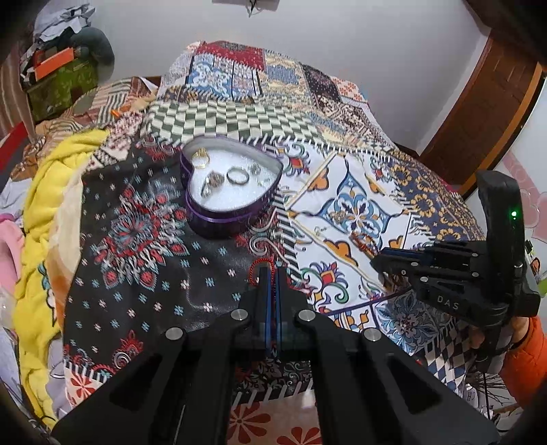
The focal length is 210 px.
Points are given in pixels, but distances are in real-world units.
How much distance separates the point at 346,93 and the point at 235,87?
447 mm

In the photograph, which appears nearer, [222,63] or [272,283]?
[272,283]

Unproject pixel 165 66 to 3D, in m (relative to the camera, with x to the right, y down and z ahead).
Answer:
(-0.756, -1.067, 1.021)

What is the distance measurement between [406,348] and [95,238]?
0.30 metres

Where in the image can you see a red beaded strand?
[255, 270]

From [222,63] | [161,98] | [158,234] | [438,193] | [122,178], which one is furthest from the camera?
[222,63]

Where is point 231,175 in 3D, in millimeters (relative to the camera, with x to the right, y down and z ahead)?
(-40, -42, 189)

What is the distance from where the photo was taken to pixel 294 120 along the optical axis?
0.943 feet

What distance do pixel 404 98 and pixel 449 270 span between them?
6.601 ft

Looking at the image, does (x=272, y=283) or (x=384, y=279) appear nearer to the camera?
(x=272, y=283)

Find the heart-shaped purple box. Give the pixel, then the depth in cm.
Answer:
[232,192], 17.8 cm

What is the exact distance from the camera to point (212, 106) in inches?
10.53

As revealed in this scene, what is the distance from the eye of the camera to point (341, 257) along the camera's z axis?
19.5 centimetres

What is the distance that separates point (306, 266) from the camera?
17.9 cm

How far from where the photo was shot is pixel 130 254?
133 millimetres

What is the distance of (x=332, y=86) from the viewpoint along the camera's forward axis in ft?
2.15

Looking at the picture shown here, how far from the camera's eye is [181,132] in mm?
232

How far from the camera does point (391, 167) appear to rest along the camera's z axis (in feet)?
1.00

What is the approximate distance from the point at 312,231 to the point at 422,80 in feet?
6.83
